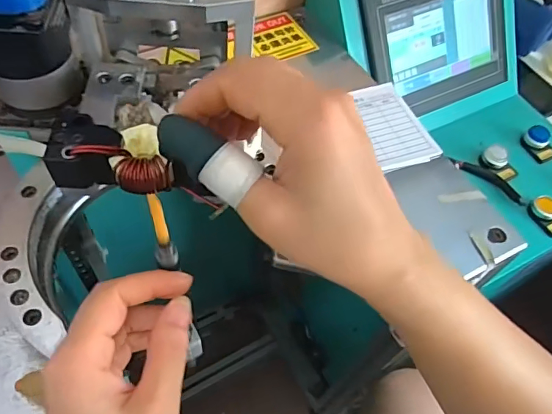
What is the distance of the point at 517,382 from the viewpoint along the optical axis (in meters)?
0.242

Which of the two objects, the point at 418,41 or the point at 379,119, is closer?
the point at 379,119

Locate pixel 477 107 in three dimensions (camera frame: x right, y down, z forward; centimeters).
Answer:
(25.8, -12.4, 62.0)

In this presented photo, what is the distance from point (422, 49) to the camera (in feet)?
1.837

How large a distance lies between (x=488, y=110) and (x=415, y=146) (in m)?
0.245

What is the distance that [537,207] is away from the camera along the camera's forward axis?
528 mm

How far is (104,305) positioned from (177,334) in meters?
0.039

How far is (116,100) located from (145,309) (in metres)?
0.138

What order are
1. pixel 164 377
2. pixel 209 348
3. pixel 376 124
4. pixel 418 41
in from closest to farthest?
pixel 164 377, pixel 376 124, pixel 418 41, pixel 209 348

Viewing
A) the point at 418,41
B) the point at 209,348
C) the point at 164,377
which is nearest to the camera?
the point at 164,377

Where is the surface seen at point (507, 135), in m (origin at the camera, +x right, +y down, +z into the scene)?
(0.287, -0.085, 0.600)

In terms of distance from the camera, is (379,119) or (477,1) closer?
(379,119)

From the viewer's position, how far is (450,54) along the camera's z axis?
0.584 metres

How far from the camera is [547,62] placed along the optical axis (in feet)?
2.487

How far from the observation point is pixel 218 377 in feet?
3.613

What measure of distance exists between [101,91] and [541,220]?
472mm

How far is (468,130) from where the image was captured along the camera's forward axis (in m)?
0.608

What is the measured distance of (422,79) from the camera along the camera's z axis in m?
0.570

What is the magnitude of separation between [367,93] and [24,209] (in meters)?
0.335

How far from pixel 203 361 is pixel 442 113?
822mm

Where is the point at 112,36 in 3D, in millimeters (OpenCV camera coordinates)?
(-116, -117, 330)

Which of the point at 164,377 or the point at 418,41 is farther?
the point at 418,41

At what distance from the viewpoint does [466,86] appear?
23.82 inches
